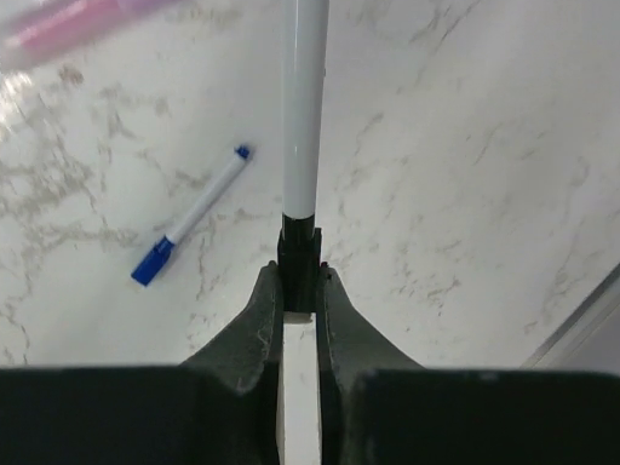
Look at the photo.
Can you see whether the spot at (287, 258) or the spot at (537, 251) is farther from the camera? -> Farther: the spot at (537, 251)
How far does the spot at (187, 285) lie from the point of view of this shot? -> About 12.0 inches.
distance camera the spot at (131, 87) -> Depth: 10.2 inches.
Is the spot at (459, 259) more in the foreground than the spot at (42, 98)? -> No
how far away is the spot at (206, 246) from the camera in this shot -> The camera is 11.6 inches from the spot at (206, 246).
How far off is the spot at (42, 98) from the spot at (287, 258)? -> That's roughly 7.9 inches.
